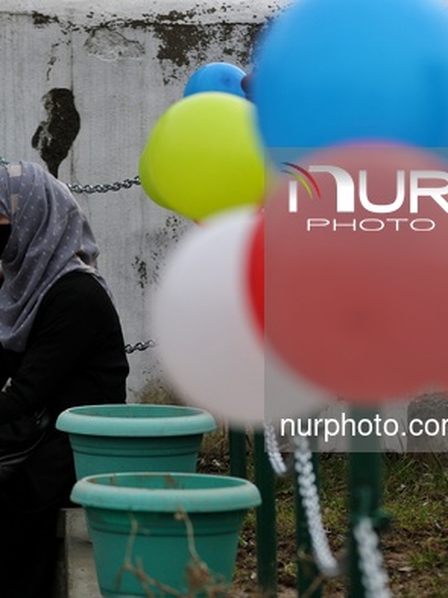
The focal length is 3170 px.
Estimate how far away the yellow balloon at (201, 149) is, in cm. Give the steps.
Edge pixels: (199, 93), (199, 222)
Physical size ~ 26.4 cm
Size in pixels = 222 - 93 = 129 px
Depth = focal length * physical size / size in pixels = 3170 * 26.4 / 129 = 648.7 cm
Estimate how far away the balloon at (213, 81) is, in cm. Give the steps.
Edge pixels: (183, 91), (244, 92)
Physical size ~ 18.5 cm
Size in pixels = sqrt((244 - 183)**2 + (92 - 91)**2) = 61 px
Depth = focal length * physical size / size in pixels = 3170 * 18.5 / 61 = 961.4 cm
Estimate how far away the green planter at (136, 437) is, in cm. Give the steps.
Edge pixels: (56, 428), (214, 418)
Physical size ~ 38.9 cm
Size in pixels = sqrt((214 - 56)**2 + (428 - 418)**2) = 158 px
Depth = focal length * physical size / size in pixels = 3170 * 38.9 / 158 = 780.5 cm
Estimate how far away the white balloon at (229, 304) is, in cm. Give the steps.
Edge pixels: (191, 229), (260, 424)
Physical size ~ 30.9 cm
Size in pixels = sqrt((260 - 191)**2 + (424 - 229)**2) = 207 px
Depth = focal length * physical size / size in pixels = 3170 * 30.9 / 207 = 473.2 cm
